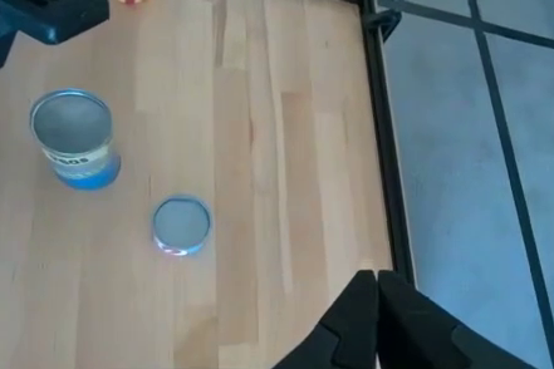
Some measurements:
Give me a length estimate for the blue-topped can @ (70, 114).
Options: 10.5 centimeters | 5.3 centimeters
10.5 centimeters
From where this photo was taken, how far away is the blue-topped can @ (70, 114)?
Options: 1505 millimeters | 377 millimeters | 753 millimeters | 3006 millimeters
377 millimeters
